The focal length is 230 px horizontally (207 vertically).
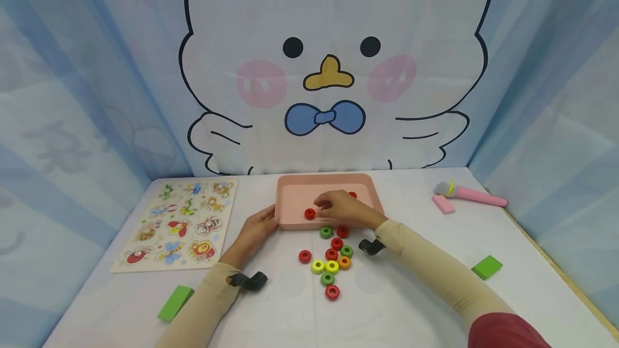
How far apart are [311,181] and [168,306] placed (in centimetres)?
42.6

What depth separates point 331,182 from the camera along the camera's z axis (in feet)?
2.17

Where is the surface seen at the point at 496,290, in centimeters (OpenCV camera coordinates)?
(37.3, 24.9, 46.1)

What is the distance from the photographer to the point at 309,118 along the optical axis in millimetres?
614

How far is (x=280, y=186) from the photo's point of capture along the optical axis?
2.136 feet

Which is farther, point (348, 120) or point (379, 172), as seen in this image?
point (379, 172)

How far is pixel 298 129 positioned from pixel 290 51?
20.9 cm

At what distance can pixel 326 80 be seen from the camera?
552 millimetres

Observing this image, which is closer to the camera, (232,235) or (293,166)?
(232,235)

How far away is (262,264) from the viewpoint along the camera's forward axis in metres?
0.51

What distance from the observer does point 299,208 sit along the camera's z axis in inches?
24.31

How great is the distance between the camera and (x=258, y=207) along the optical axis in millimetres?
645

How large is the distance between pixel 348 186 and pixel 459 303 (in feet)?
1.22

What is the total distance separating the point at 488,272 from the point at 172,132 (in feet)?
2.66

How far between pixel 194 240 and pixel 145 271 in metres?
0.11

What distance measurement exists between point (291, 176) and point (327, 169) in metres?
0.15

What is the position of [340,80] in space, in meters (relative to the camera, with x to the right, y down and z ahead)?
(0.079, -0.250, 0.557)

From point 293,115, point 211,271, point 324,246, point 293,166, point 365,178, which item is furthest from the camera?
point 293,166

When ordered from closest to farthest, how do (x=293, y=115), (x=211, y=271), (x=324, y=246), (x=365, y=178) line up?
(x=211, y=271) < (x=324, y=246) < (x=293, y=115) < (x=365, y=178)

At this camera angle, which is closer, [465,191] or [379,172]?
[465,191]

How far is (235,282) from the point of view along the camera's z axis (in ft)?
1.46

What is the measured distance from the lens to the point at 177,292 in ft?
1.43

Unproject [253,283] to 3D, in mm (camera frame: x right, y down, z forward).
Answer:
(-104, 229, 451)
